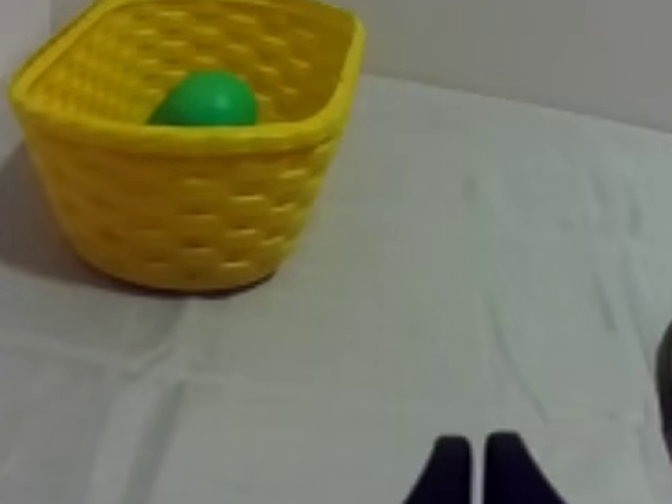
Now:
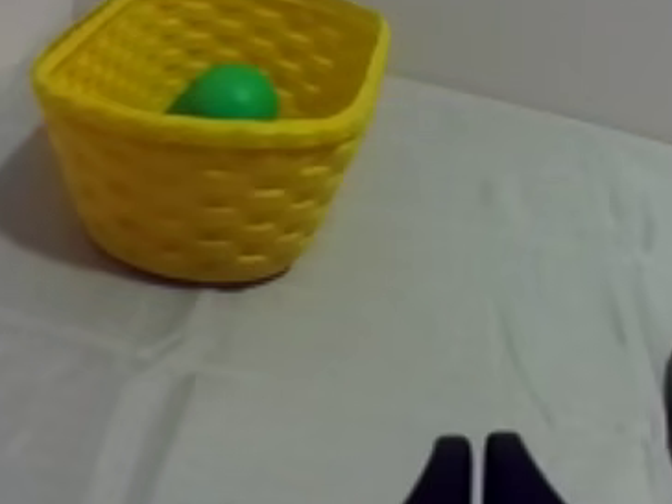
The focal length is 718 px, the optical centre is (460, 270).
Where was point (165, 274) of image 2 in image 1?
[151, 284]
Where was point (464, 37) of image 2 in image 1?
[441, 33]
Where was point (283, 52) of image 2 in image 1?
[260, 57]
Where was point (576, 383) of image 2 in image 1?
[567, 373]
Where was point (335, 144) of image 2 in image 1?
[311, 146]
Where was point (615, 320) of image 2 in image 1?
[604, 308]
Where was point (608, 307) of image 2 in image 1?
[596, 295]
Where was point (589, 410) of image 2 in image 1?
[581, 400]
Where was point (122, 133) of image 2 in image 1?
[100, 146]
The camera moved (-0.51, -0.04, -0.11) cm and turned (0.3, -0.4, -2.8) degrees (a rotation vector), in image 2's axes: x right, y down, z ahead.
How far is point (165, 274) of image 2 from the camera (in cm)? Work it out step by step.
Match in image 1: (151, 284)
Lens distortion: too large to triangulate
Estimated depth ≈ 36.3 cm
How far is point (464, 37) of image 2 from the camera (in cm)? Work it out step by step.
Match in image 1: (441, 33)
Lens distortion: too large to triangulate
Estimated depth ≈ 63.1 cm
